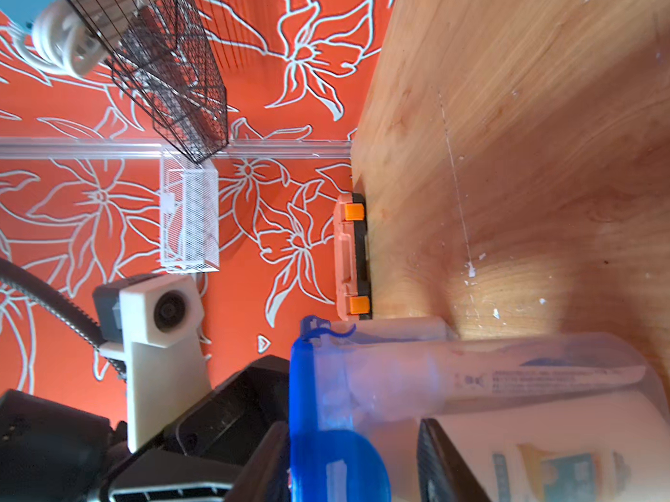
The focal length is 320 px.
**For the surface at x=340, y=132 and the surface at x=471, y=256, whose distance to the camera is larger?**
surface at x=340, y=132

**For the surface at x=364, y=229 and the surface at x=173, y=374, whose distance to the camera is larger?**
surface at x=364, y=229

**For the surface at x=534, y=165 and the surface at x=467, y=320, whose distance to the camera is larger?**
surface at x=467, y=320

**I need to know if the surface at x=265, y=425 is closer than 300 mm to the camera. Answer yes or no.**
yes

**dist the surface at x=340, y=132 to the surface at x=265, y=425? Measure in millimetres. A rough figure will do. Number only.**
743

